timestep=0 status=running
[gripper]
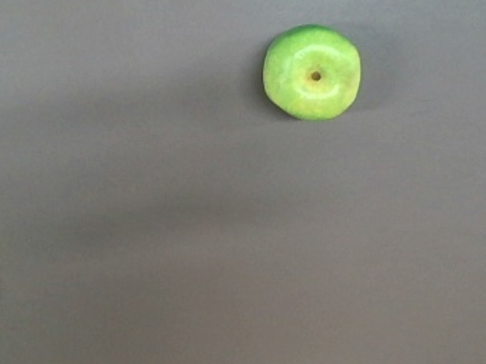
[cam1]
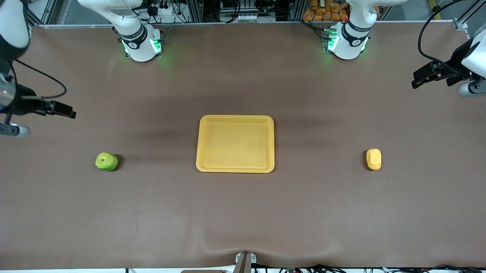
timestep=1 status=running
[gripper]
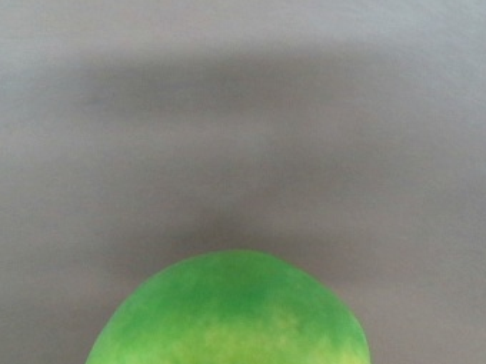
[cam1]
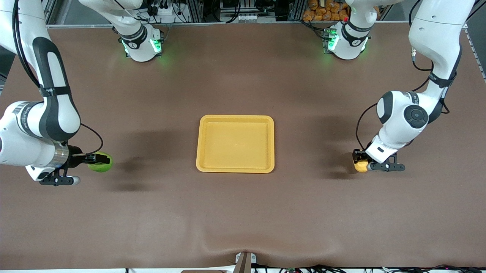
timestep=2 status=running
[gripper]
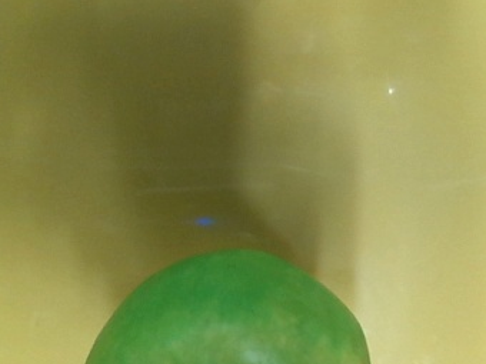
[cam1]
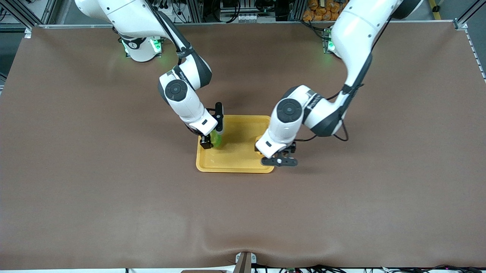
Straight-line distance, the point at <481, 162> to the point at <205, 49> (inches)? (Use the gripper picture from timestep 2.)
Roughly 4.7 inches.
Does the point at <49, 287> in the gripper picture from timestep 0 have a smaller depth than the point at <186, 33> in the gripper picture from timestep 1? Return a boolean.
False
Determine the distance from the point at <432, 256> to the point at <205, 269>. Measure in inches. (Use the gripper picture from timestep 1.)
Roughly 6.8 inches.
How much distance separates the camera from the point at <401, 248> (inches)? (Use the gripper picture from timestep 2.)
Roughly 8.5 inches.
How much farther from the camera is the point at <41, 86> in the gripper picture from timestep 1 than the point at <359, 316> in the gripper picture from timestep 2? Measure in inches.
3.4 inches.
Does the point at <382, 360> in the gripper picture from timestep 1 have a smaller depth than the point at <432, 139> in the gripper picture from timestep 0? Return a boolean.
True
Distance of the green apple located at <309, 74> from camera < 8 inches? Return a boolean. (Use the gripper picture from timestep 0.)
False
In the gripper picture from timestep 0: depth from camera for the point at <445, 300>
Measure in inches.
Roughly 21.6 inches.
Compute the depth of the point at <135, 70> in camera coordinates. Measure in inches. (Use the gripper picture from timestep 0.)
Roughly 19.7 inches.
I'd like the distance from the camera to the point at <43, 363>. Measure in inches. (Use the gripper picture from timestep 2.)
Roughly 8.2 inches.
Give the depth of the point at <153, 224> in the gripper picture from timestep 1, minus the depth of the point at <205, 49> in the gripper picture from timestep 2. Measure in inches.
3.6 inches.
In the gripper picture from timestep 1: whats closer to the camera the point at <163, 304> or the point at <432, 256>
The point at <163, 304>.
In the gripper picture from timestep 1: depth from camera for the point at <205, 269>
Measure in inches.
Roughly 5.9 inches.
